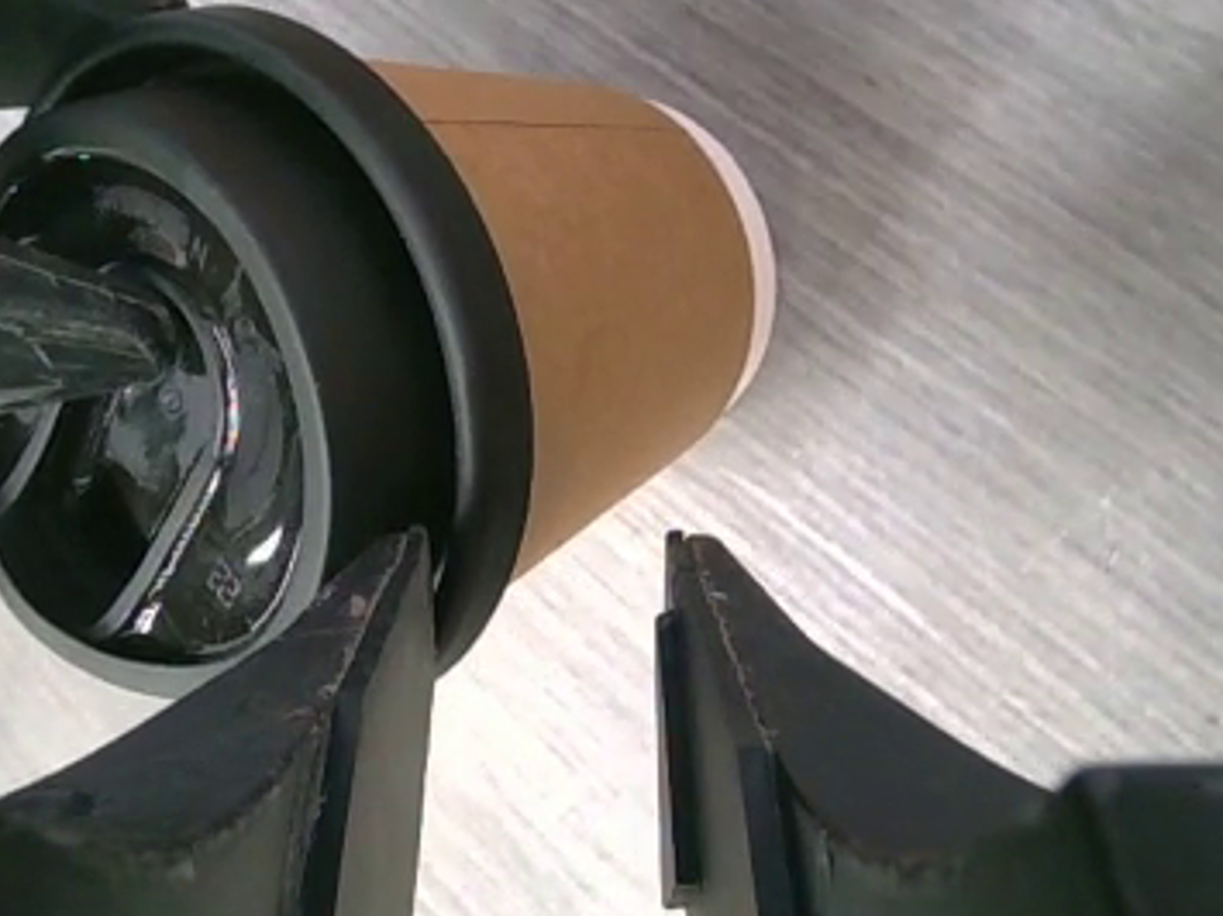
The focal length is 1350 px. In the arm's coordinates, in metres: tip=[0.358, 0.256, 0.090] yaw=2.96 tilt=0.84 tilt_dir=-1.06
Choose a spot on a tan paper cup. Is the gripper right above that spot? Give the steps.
Tan paper cup: pixel (590, 301)
Spot straight below the gripper: (552, 564)
Error right in the picture ≈ -0.007 m (measured parallel to the ground, though from here the point appears right of the landing spot)
Error up in the picture ≈ 0.026 m
Picture right, in the arm's axes = (cos(yaw), sin(yaw)) = (cos(2.96), sin(2.96)) = (-0.984, 0.181)
Picture up, in the arm's axes = (-sin(yaw), cos(yaw)) = (-0.181, -0.984)
Move = error right × picture right + error up × picture up = -0.007 × (-0.984, 0.181) + 0.026 × (-0.181, -0.984) = (0.002, -0.027) m
Goal = tip + move = (0.358, 0.256) + (0.002, -0.027) = (0.360, 0.229) m
Distance to move = √(0.002² + (-0.027)²) = 0.027 m
Lined up (within 0.02 m)? 0.027 ≥ 0.02, so no
